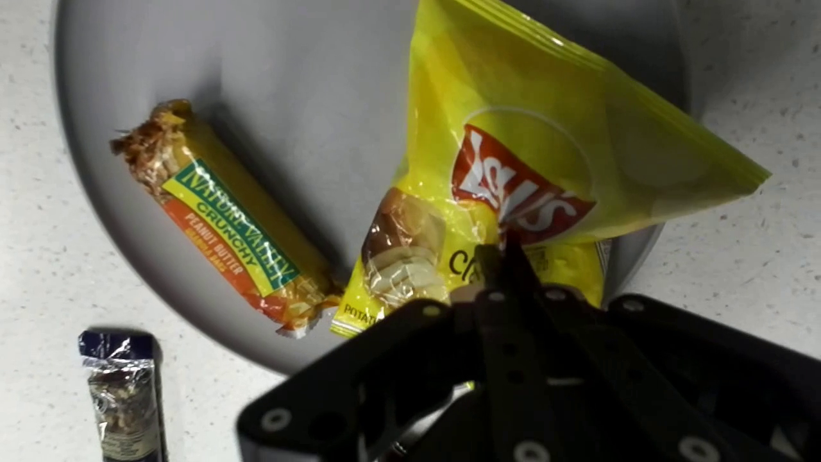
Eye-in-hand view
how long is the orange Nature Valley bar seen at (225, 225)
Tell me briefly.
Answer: around 11.7 cm
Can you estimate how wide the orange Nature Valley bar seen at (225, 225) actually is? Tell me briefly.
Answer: 4.1 cm
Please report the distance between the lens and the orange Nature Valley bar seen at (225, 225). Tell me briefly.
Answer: Roughly 20.6 cm.
